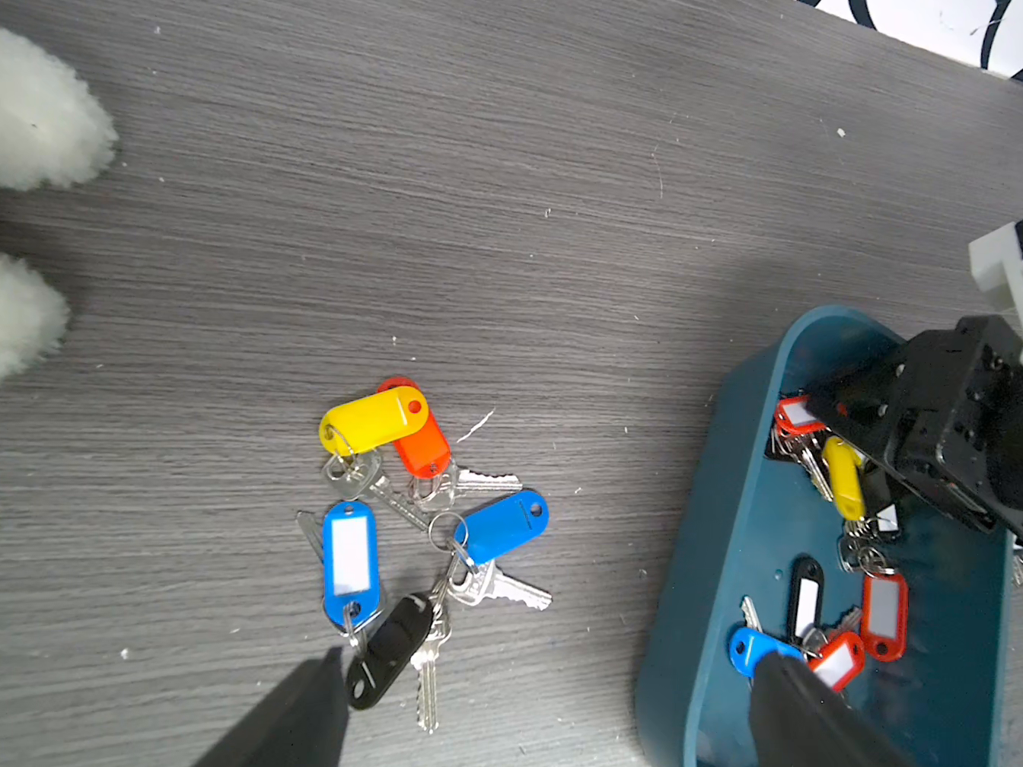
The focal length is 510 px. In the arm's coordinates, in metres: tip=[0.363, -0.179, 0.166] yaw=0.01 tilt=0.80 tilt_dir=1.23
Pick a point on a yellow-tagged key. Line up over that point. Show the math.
Yellow-tagged key: pixel (381, 418)
Spot straight below the gripper: (434, 612)
Offset right in the image: about -0.026 m
Offset up in the image: about 0.078 m
Image right, in the arm's axes = (cos(yaw), sin(yaw)) = (cos(0.01), sin(0.01)) = (1.000, 0.010)
Image up, in the arm's axes = (-sin(yaw), cos(yaw)) = (-0.010, 1.000)
Move = offset right * image right + offset up * image up = -0.026 * (1.000, 0.010) + 0.078 * (-0.010, 1.000) = (-0.027, 0.078) m
New position = tip + move = (0.363, -0.179) + (-0.027, 0.078) = (0.336, -0.101) m
Distance to move = sqrt((-0.027)^2 + 0.078^2) = 0.083 m
Lined up to begin with (within 0.02 m)? 0.083 >= 0.02, so no
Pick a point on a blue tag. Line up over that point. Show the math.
Blue tag: pixel (508, 523)
Spot straight below the gripper: (434, 612)
Offset right in the image: about 0.036 m
Offset up in the image: about 0.036 m
Image right, in the arm's axes = (cos(yaw), sin(yaw)) = (cos(0.01), sin(0.01)) = (1.000, 0.010)
Image up, in the arm's axes = (-sin(yaw), cos(yaw)) = (-0.010, 1.000)
Move = offset right * image right + offset up * image up = 0.036 * (1.000, 0.010) + 0.036 * (-0.010, 1.000) = (0.036, 0.036) m
New position = tip + move = (0.363, -0.179) + (0.036, 0.036) = (0.399, -0.143) m
Distance to move = sqrt(0.036^2 + 0.036^2) = 0.051 m
Lined up to begin with (within 0.02 m)? 0.051 >= 0.02, so no
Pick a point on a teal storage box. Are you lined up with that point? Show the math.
Teal storage box: pixel (954, 691)
Spot straight below the gripper: (434, 612)
Offset right in the image: about 0.262 m
Offset up in the image: about -0.043 m
Image right, in the arm's axes = (cos(yaw), sin(yaw)) = (cos(0.01), sin(0.01)) = (1.000, 0.010)
Image up, in the arm's axes = (-sin(yaw), cos(yaw)) = (-0.010, 1.000)
Move = offset right * image right + offset up * image up = 0.262 * (1.000, 0.010) + (-0.043) * (-0.010, 1.000) = (0.262, -0.040) m
New position = tip + move = (0.363, -0.179) + (0.262, -0.040) = (0.625, -0.219) m
Distance to move = sqrt(0.262^2 + (-0.040)^2) = 0.265 m
Lined up (within 0.02 m)? 0.265 >= 0.02, so no
